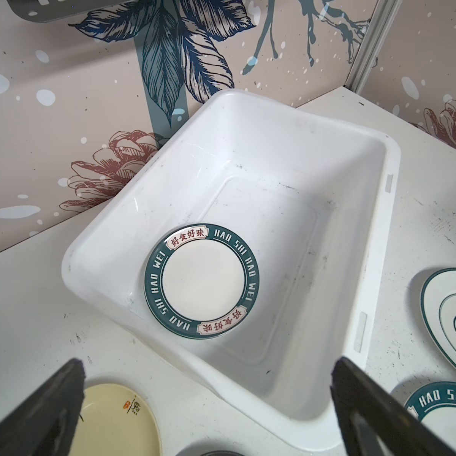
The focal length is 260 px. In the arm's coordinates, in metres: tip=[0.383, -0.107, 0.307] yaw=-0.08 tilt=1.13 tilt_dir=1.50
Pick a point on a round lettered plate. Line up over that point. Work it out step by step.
Round lettered plate: pixel (201, 269)
Spot straight below the gripper: (210, 418)
Offset right in the picture ≈ -0.010 m
Offset up in the picture ≈ 0.185 m
Picture right, in the arm's axes = (cos(yaw), sin(yaw)) = (cos(-0.08), sin(-0.08)) = (0.997, -0.080)
Picture up, in the arm's axes = (-sin(yaw), cos(yaw)) = (0.080, 0.997)
Move = offset right · picture right + offset up · picture up = -0.010 · (0.997, -0.080) + 0.185 · (0.080, 0.997) = (0.005, 0.185) m
New position = tip + move = (0.383, -0.107) + (0.005, 0.185) = (0.388, 0.078) m
Length of the move = √(0.005² + 0.185²) = 0.185 m
Lined up before the move (within 0.02 m)? 0.185 ≥ 0.02, so no
